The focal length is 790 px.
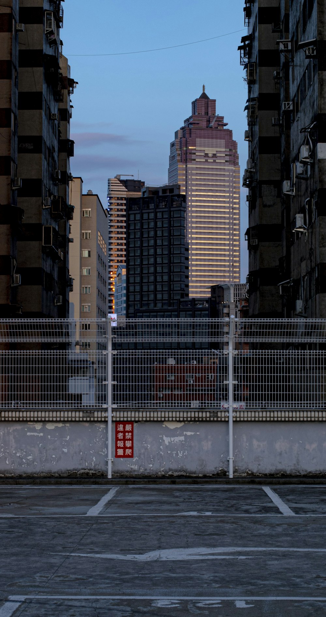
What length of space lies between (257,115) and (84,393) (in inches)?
1605

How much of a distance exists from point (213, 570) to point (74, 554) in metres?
1.94

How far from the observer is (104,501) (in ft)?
49.3

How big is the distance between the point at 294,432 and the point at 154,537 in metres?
8.02

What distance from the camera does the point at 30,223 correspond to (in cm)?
4875

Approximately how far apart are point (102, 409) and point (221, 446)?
9.57 ft

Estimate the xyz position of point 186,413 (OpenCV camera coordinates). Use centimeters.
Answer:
(56, 245, 1841)

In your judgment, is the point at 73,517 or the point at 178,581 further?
the point at 73,517

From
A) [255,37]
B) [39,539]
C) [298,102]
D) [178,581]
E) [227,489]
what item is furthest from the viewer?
[255,37]

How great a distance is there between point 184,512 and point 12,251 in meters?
30.8

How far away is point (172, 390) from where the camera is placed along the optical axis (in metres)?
18.6

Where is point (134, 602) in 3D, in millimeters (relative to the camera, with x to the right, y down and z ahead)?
(-276, 2847, 7629)

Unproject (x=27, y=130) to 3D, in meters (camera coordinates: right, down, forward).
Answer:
(-8.41, -11.01, 48.81)

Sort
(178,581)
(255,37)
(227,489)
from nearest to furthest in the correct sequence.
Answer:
(178,581)
(227,489)
(255,37)

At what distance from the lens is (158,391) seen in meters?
18.6

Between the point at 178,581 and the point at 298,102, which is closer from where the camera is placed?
the point at 178,581

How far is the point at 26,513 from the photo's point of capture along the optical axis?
1350 centimetres

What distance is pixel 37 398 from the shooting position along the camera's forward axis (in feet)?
60.6

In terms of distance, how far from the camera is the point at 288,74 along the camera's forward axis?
44.1 m

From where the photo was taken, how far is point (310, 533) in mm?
11414

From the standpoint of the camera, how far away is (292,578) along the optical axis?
855 cm

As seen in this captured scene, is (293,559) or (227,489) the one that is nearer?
(293,559)

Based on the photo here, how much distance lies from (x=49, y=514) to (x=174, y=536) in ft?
9.98
